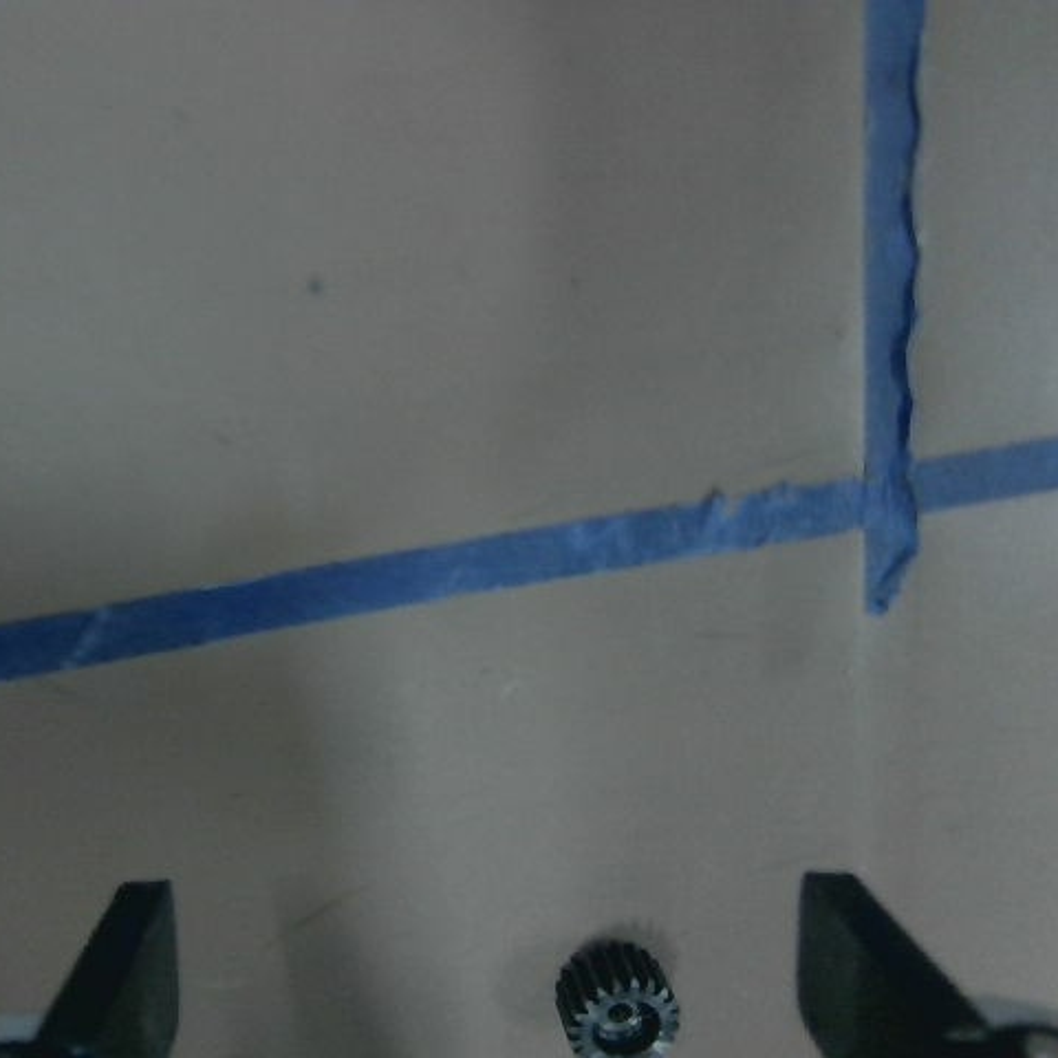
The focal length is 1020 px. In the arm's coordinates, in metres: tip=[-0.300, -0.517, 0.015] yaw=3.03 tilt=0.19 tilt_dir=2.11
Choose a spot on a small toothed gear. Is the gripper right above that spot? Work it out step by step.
Small toothed gear: at (618, 1003)
Where the gripper would land: (452, 810)
Error right in the picture ≈ 0.031 m
Error up in the picture ≈ -0.042 m
Picture right, in the arm's axes = (cos(yaw), sin(yaw)) = (cos(3.03), sin(3.03)) = (-0.994, 0.111)
Picture up, in the arm's axes = (-sin(yaw), cos(yaw)) = (-0.111, -0.994)
Move = error right · picture right + error up · picture up = 0.031 · (-0.994, 0.111) + (-0.042) · (-0.111, -0.994) = (-0.026, 0.045) m
Goal = tip + move = (-0.300, -0.517) + (-0.026, 0.045) = (-0.326, -0.472) m
Length of the move = √((-0.026)² + 0.045²) = 0.052 m
Lined up (within 0.02 m)? 0.052 ≥ 0.02, so no
